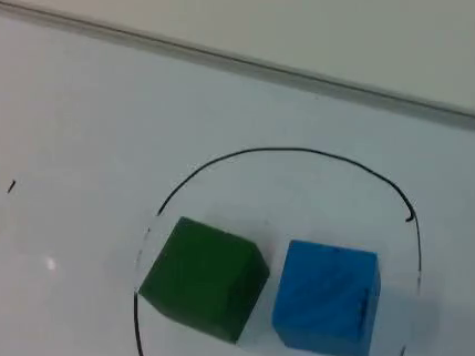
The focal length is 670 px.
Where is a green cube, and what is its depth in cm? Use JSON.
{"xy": [205, 278], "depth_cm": 36.8}
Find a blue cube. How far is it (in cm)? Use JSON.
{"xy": [326, 298], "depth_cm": 35.4}
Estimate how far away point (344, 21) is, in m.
0.515
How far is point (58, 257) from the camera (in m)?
0.440
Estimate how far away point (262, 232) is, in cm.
43.3
